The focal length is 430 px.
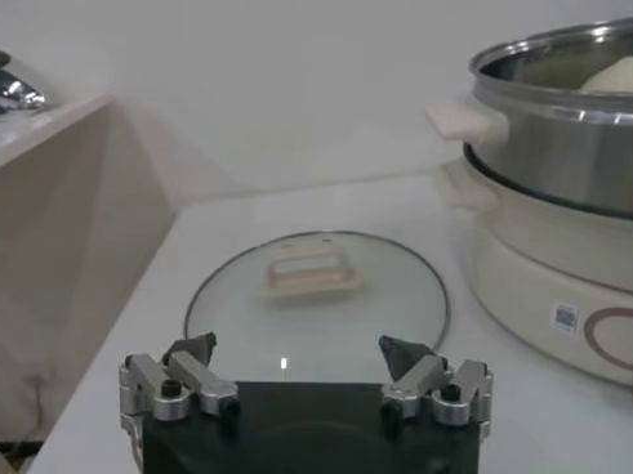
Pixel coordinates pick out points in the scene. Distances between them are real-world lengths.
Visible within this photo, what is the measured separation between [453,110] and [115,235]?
2.192ft

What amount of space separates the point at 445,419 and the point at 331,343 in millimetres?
270

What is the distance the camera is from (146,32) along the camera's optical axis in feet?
1.978

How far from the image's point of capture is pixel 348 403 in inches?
5.85

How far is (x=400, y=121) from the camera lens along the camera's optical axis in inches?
26.59

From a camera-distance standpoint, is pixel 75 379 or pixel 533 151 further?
pixel 75 379

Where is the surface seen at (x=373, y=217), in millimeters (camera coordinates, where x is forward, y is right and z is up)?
(614, 79, 28)

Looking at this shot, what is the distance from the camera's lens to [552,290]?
33.3 centimetres

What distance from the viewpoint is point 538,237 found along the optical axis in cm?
32.5

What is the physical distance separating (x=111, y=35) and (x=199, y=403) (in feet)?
2.094

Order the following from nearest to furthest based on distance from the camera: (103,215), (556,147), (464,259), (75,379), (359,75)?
(556,147) < (464,259) < (359,75) < (103,215) < (75,379)

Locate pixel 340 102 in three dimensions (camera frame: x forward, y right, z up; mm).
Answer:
(659, 36, 207)

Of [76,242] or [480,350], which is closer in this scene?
[480,350]

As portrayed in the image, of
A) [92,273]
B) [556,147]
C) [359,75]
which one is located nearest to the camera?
[556,147]

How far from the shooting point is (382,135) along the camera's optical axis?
0.687 m

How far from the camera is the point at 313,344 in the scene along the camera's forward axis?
410 millimetres

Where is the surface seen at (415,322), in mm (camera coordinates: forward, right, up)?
(420, 95, -83)

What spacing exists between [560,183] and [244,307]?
1.046ft

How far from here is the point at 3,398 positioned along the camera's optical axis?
1.047 metres

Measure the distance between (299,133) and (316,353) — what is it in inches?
15.63

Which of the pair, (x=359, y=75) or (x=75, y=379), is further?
(x=75, y=379)

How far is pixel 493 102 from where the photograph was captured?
1.045 ft

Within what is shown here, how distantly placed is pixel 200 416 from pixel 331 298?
1.088 ft
